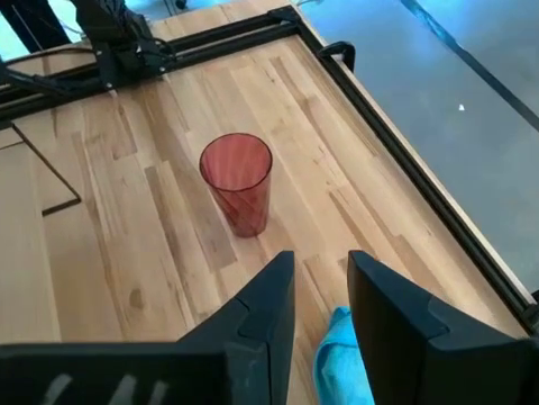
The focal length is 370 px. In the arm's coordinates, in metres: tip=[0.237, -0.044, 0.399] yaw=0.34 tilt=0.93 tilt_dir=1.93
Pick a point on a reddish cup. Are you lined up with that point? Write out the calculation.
Reddish cup: pixel (235, 161)
Where the gripper would land if lowered vertically: (306, 395)
Gap right in the image ≈ -0.093 m
Gap up in the image ≈ 0.271 m
Image right, in the arm's axes = (cos(yaw), sin(yaw)) = (cos(0.34), sin(0.34)) = (0.943, 0.333)
Image up, in the arm's axes = (-sin(yaw), cos(yaw)) = (-0.333, 0.943)
Move = gap right · image right + gap up · image up = -0.093 · (0.943, 0.333) + 0.271 · (-0.333, 0.943) = (-0.178, 0.225) m
Goal = tip + move = (0.237, -0.044) + (-0.178, 0.225) = (0.059, 0.181) m
Distance to move = √((-0.178)² + 0.225²) = 0.287 m
Lined up (within 0.02 m)? 0.287 ≥ 0.02, so no
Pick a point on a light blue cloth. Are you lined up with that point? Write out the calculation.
Light blue cloth: pixel (340, 372)
Where the gripper would land if lowered vertically: (306, 395)
Gap right in the image ≈ 0.041 m
Gap up in the image ≈ 0.019 m
Image right, in the arm's axes = (cos(yaw), sin(yaw)) = (cos(0.34), sin(0.34)) = (0.943, 0.333)
Image up, in the arm's axes = (-sin(yaw), cos(yaw)) = (-0.333, 0.943)
Move = gap right · image right + gap up · image up = 0.041 · (0.943, 0.333) + 0.019 · (-0.333, 0.943) = (0.032, 0.032) m
Goal = tip + move = (0.237, -0.044) + (0.032, 0.032) = (0.269, -0.012) m
Distance to move = √(0.032² + 0.032²) = 0.045 m
Lined up (within 0.02 m)? 0.045 ≥ 0.02, so no
